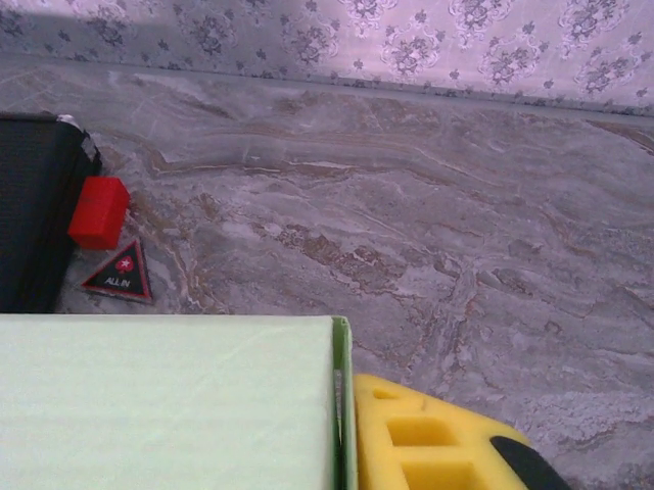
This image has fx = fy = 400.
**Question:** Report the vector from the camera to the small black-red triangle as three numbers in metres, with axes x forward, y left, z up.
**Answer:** (0.340, 0.178, -0.026)

